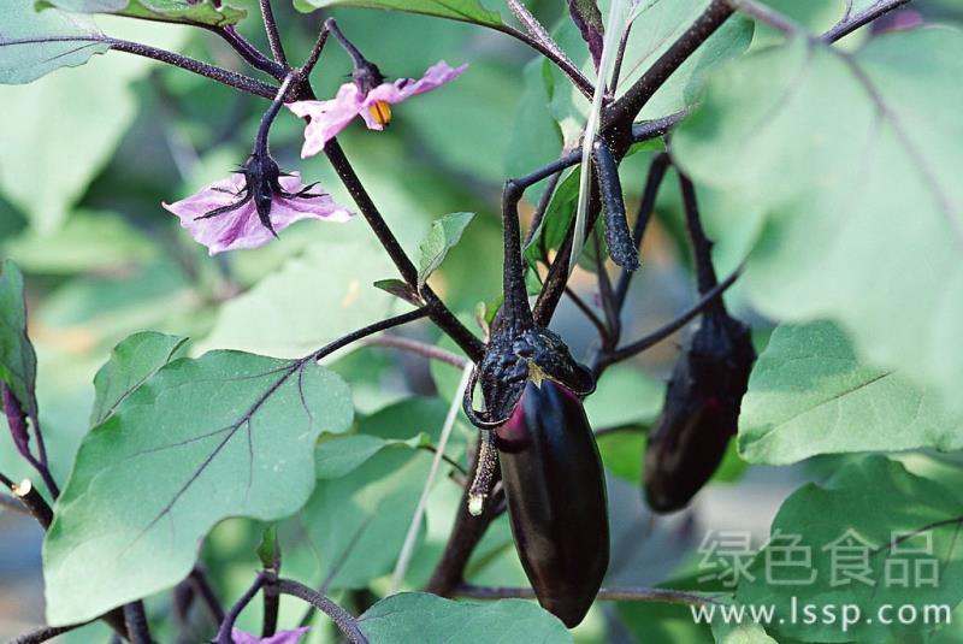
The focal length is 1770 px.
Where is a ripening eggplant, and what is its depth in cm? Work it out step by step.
Pixel: (539, 449)
Opposite edges: (507, 185), (572, 626)
Size in pixels = √((572 − 507)² + (626 − 185)²) = 446 px
Real size ≈ 12.2 cm
Distance = focal length × real size / size in pixels = 1770 × 12.2 / 446 = 48.4 cm
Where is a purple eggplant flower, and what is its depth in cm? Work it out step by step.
Pixel: (253, 208)
Opposite edges: (166, 208), (330, 196)
Size in pixels = √((330 − 166)² + (208 − 196)²) = 164 px
Real size ≈ 4.6 cm
Distance = focal length × real size / size in pixels = 1770 × 4.6 / 164 = 49.6 cm
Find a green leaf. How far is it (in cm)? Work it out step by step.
Pixel: (185, 472)
Opposite edges: (46, 583), (320, 366)
Size in pixels = √((320 − 46)² + (583 − 366)²) = 350 px
Real size ≈ 9.4 cm
Distance = focal length × real size / size in pixels = 1770 × 9.4 / 350 = 47.5 cm
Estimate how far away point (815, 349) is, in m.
0.520
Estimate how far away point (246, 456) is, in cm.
47.7
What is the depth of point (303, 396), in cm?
49.4
